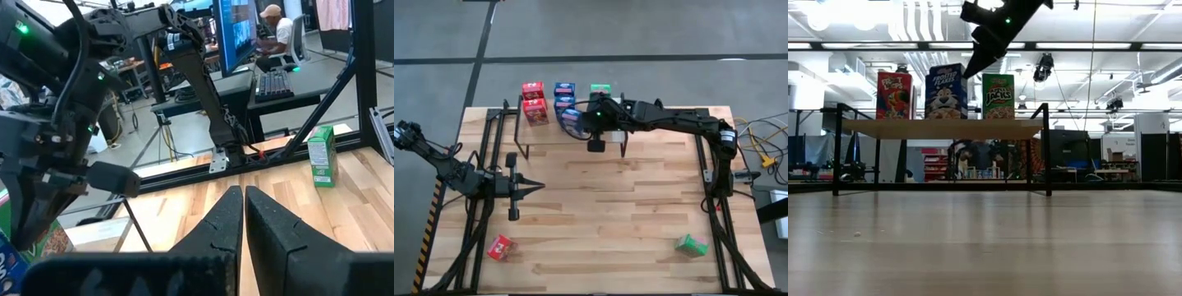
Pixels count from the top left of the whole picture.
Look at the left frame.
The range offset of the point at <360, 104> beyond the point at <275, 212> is 56.0 cm.
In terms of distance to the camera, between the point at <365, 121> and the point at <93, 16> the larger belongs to the point at <365, 121>.
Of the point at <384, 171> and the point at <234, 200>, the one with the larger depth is the point at <384, 171>.
